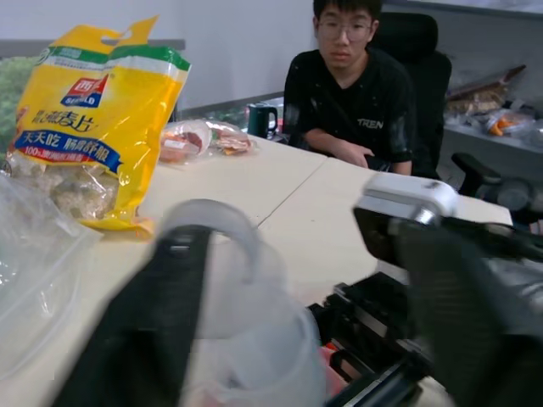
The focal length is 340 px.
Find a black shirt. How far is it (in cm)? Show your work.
Position in the image: (372, 114)
Endpoints: (285, 105), (414, 105)
Apparent size = 414 - 285 = 129 px
Real size ≈ 39.3 cm
Distance = focal length * real size / apparent size = 340 * 39.3 / 129 = 103.6 cm
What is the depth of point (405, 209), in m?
0.154
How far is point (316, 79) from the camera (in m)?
1.005
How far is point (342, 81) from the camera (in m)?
0.978
